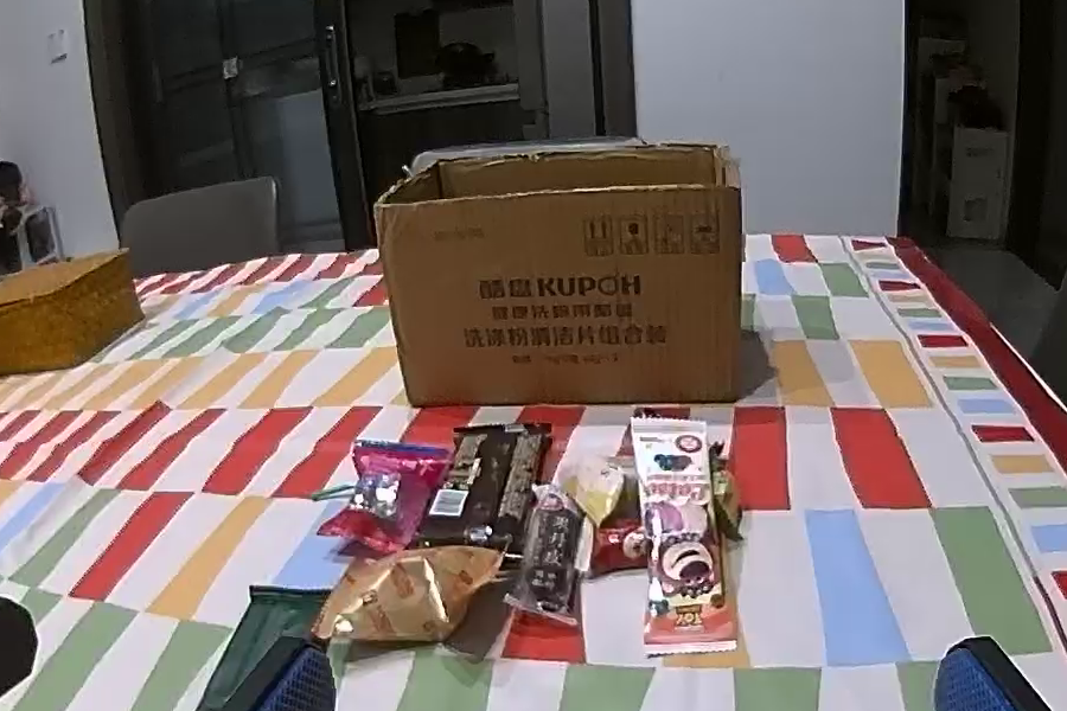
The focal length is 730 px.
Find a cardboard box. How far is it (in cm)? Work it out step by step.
Location: (575, 279)
Endpoints: (384, 277), (740, 272)
Size in the image = sqrt((740 - 384)**2 + (277 - 272)**2) = 356 px
Actual size ~ 23.3 cm
Distance = focal length * actual size / size in the image = 730 * 23.3 / 356 = 47.8 cm
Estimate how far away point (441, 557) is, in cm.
31.2
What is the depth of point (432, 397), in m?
0.512
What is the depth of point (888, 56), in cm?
140.1
